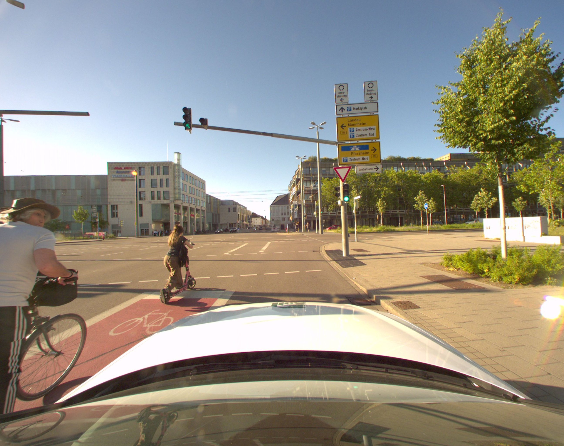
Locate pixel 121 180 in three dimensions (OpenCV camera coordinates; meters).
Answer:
(-46.05, -11.32, 59.12)

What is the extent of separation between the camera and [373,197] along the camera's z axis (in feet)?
179

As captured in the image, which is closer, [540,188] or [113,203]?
[540,188]

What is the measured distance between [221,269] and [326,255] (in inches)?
199

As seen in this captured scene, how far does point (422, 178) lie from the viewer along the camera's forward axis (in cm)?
5400

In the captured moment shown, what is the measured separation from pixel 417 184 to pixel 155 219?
2819 inches

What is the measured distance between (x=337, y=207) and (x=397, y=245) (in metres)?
55.9

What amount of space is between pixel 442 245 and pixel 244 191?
26.2 meters

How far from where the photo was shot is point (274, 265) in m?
7.85

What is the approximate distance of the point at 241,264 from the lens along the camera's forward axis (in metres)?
8.11

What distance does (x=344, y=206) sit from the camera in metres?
65.1

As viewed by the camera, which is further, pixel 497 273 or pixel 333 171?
pixel 333 171

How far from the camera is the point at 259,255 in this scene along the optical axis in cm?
1068

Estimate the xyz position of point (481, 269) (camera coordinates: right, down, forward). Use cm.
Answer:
(478, 114, 516)

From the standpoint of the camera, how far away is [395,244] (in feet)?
44.4

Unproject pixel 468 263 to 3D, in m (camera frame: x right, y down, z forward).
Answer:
(4.90, 1.11, 5.67)

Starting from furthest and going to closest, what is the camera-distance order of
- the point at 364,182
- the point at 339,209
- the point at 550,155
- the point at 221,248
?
1. the point at 339,209
2. the point at 364,182
3. the point at 550,155
4. the point at 221,248

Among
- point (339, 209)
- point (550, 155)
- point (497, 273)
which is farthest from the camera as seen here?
point (339, 209)

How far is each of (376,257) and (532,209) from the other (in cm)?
9544

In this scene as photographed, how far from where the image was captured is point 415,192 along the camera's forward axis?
183 feet

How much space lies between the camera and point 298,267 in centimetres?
738

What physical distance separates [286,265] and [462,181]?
69.8m
